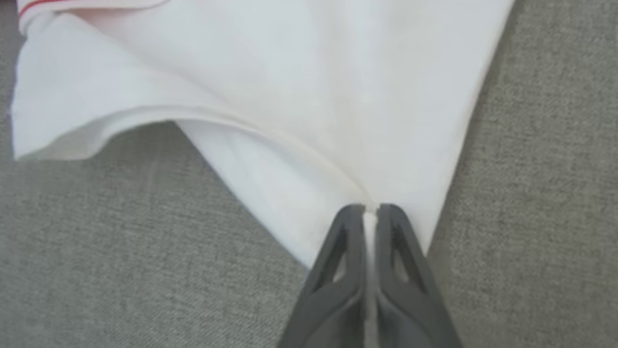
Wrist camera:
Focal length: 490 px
Compute the depth of the white sleeve at pixel x=308, y=59 in camera coordinates. (Unit: inches) A rough figure will do.
Answer: About 5 in.
Estimate, in the real 3D scene, the distance from pixel x=349, y=310 to the white sleeve at pixel x=308, y=59. (Unit: inches) A rough figure will do.
Answer: About 3 in.
In three-dimensional space, how far apart are pixel x=285, y=228 and pixel x=358, y=17 in inches? A rough figure will do.
Answer: About 2 in.
Find the real distance, not the image one, between pixel x=76, y=189 and pixel x=268, y=248. (Unit: inches) A rough figure will do.
Answer: About 3 in.
Need depth of pixel x=349, y=310 from the camera. (Unit: inches) A rough figure will do.
Answer: About 3 in.
Could you estimate how far pixel x=207, y=291 is from the camera in inches? A rough figure will do.
Answer: About 5 in.
Does pixel x=395, y=246 appear deeper in the image than pixel x=285, y=228?
Answer: No.
Looking at this photo, what's the depth of pixel x=268, y=248 in inches? A rough figure will do.
Answer: About 5 in.
